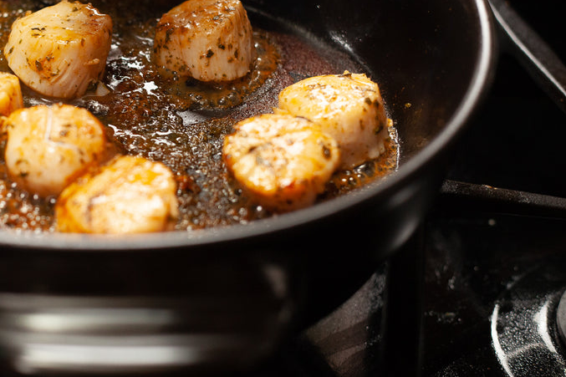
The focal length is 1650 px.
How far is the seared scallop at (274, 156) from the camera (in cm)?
57.9
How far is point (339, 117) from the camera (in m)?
0.60
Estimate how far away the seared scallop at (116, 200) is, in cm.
55.4
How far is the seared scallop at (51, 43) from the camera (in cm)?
62.2
